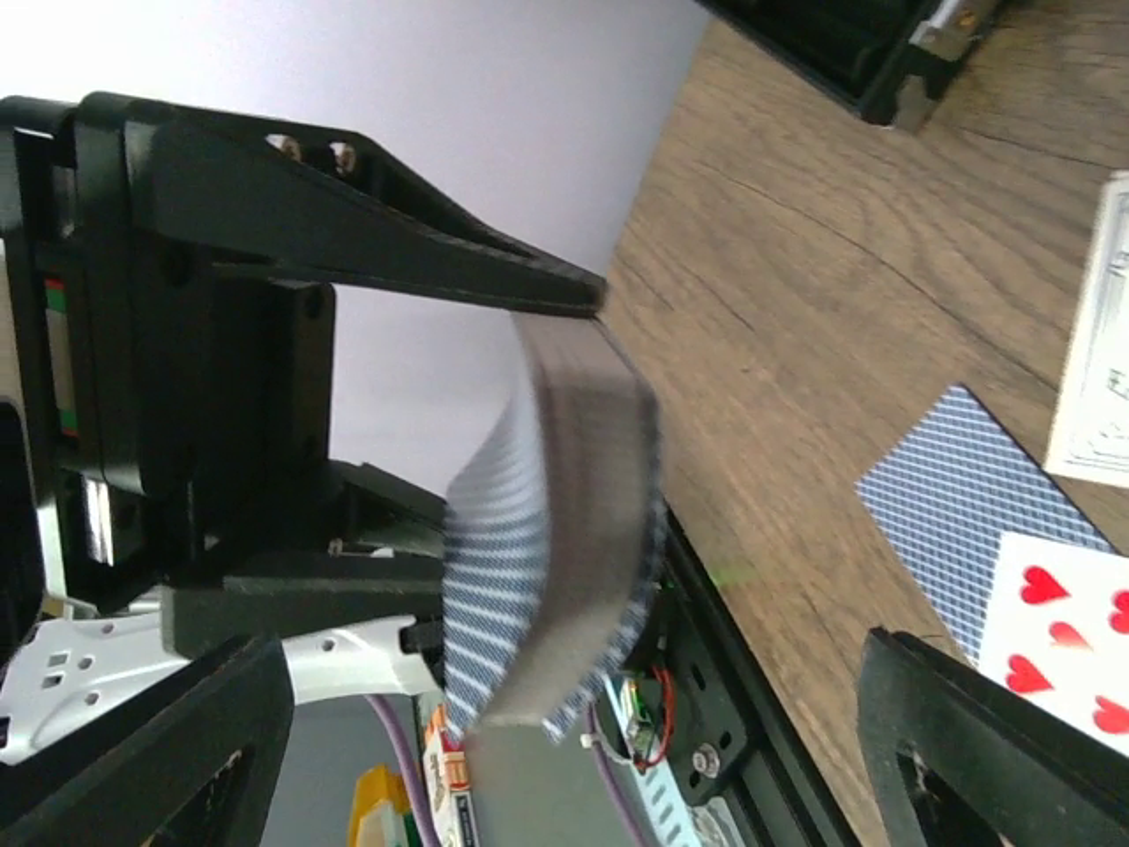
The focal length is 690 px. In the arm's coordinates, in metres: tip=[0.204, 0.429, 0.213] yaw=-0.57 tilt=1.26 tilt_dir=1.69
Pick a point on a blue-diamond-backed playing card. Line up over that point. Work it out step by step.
Blue-diamond-backed playing card: at (958, 486)
Spot straight below the gripper: (578, 672)
Offset right in the picture ≈ -0.066 m (measured parallel to the ground, though from here the point appears right of the landing spot)
Offset up in the picture ≈ 0.072 m
Picture right, in the arm's axes = (cos(yaw), sin(yaw)) = (cos(-0.57), sin(-0.57)) = (0.842, -0.540)
Picture up, in the arm's axes = (-sin(yaw), cos(yaw)) = (0.540, 0.842)
Move = offset right × picture right + offset up × picture up = -0.066 × (0.842, -0.540) + 0.072 × (0.540, 0.842) = (-0.017, 0.096) m
Target = tip + move = (0.204, 0.429) + (-0.017, 0.096) = (0.187, 0.525) m
Distance to move = √((-0.017)² + 0.096²) = 0.097 m
Lined up before the move (within 0.02 m)? 0.097 ≥ 0.02, so no
